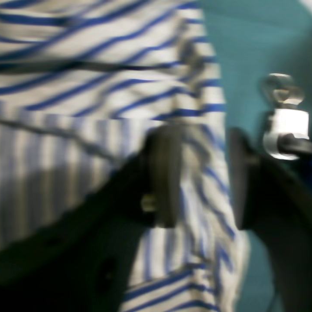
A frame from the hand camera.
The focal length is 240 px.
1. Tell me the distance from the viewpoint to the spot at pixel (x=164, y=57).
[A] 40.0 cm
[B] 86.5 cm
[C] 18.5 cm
C
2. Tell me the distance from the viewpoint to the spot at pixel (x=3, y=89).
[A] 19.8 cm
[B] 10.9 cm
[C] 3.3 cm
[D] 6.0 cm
A
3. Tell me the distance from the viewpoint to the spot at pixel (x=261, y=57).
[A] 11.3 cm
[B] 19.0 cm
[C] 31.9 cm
B
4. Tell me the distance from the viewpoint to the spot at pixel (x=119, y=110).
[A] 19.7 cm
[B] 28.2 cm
A
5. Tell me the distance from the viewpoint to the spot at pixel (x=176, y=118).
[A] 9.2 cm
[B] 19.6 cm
B
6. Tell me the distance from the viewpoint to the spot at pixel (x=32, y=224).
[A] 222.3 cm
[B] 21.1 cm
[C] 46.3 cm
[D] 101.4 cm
B
